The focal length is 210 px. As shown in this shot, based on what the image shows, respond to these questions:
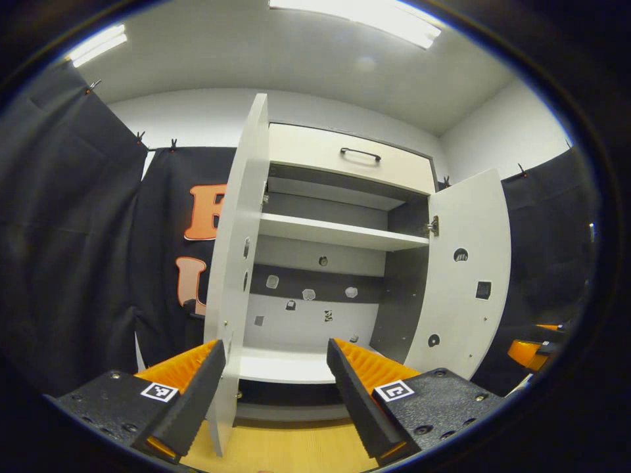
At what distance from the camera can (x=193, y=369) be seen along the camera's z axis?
8.2 centimetres

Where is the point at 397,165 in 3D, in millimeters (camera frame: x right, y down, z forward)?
(258, -242, 577)

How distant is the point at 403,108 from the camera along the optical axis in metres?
1.645

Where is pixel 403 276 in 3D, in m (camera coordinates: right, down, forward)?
(0.305, 0.152, 0.667)

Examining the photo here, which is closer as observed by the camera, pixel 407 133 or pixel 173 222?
pixel 173 222

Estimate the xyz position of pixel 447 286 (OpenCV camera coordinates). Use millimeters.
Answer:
(341, 137, 442)

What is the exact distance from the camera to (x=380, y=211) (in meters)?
0.828

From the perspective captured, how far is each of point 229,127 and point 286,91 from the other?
2.904 ft

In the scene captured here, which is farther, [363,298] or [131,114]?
[131,114]

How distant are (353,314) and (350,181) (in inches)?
21.76

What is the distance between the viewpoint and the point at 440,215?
517 mm

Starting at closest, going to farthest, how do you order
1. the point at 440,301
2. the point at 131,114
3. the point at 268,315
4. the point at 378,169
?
the point at 440,301 → the point at 378,169 → the point at 268,315 → the point at 131,114

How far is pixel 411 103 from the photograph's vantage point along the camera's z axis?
5.158 ft

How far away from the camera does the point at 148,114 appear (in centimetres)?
100.8

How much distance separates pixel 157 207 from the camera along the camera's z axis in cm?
83.1

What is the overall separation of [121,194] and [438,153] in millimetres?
2619

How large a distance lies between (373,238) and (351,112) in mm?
1664

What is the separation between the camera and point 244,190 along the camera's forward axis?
0.771ft

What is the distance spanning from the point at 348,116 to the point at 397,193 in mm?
1427

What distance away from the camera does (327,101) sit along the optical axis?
1564 mm

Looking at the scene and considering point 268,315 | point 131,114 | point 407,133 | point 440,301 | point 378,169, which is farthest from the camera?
point 407,133

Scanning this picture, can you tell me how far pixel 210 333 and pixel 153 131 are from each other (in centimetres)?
164.1

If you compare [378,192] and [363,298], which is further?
[363,298]
